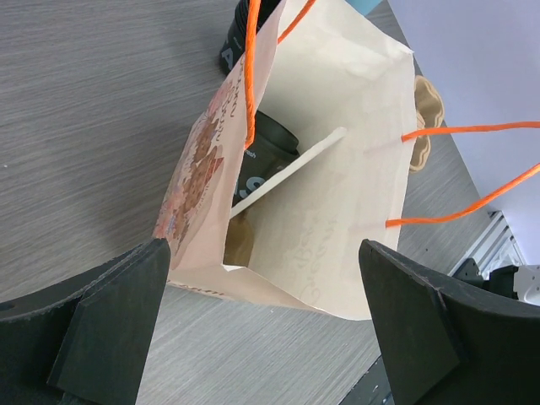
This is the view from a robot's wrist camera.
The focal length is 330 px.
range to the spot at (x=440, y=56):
30.6 inches
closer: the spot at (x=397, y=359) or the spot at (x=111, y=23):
The spot at (x=397, y=359)
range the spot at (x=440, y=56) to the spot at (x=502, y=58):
5.0 inches
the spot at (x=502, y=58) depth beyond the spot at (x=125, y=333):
23.2 inches
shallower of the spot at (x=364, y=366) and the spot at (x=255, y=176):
The spot at (x=255, y=176)
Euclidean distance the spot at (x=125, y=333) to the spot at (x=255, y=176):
10.5 inches
